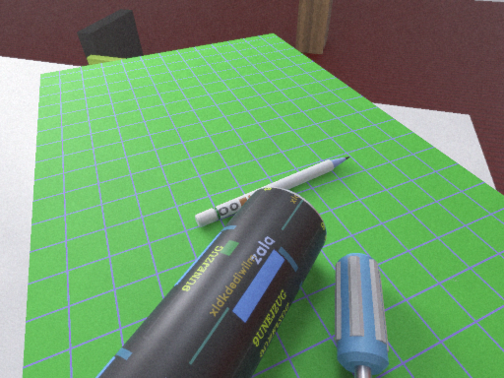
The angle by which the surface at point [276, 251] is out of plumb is 62°.
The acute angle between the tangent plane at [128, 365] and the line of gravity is 67°.
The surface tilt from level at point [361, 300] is 8°.
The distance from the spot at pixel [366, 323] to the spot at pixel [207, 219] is 12.0 centimetres.
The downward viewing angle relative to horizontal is 44°.
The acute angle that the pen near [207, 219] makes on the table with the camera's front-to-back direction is 61°.
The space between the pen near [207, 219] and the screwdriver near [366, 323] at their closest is 7.4 centimetres.
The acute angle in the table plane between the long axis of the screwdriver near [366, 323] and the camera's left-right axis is 79°.
